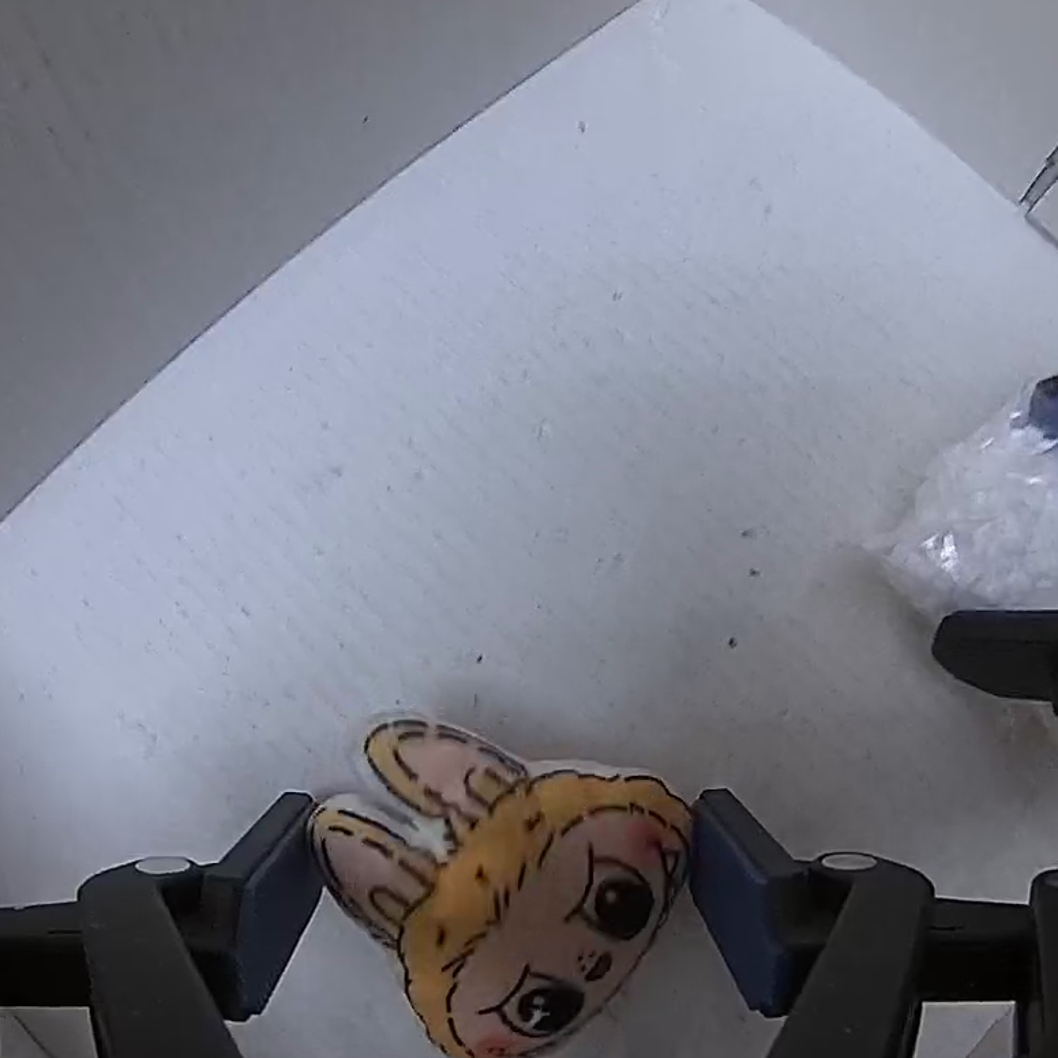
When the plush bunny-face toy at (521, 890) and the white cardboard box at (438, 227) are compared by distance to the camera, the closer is the plush bunny-face toy.
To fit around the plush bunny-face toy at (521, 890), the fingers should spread 48 millimeters.
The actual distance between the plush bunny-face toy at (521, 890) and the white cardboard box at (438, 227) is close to 132 millimeters.
